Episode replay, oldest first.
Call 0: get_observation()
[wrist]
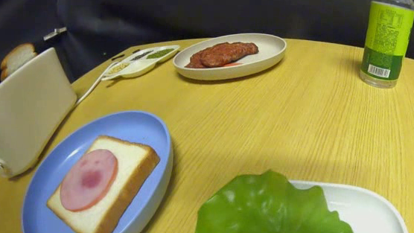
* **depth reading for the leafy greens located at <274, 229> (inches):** 4.8
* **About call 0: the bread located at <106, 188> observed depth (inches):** 7.6
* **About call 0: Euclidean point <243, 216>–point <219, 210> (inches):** 0.6
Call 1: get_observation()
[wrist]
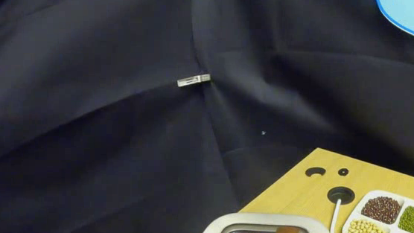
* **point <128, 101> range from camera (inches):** 26.1
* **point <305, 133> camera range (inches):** 25.4
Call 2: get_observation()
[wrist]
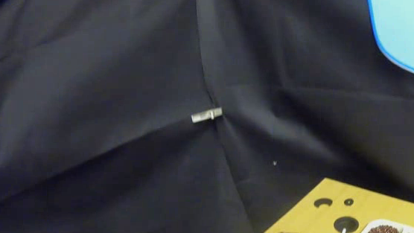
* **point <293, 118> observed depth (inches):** 26.7
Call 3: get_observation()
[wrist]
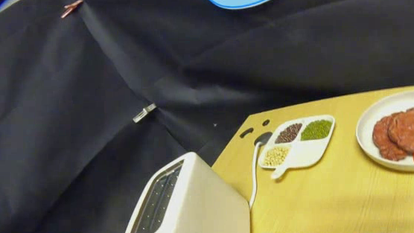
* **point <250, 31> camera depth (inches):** 24.9
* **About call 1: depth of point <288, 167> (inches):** 28.5
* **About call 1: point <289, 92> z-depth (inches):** 25.5
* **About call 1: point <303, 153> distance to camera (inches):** 26.4
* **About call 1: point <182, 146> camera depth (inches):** 30.1
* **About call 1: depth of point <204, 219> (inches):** 32.2
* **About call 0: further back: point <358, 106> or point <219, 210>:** point <358, 106>
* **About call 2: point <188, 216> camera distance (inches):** 30.1
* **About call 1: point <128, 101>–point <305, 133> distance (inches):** 20.0
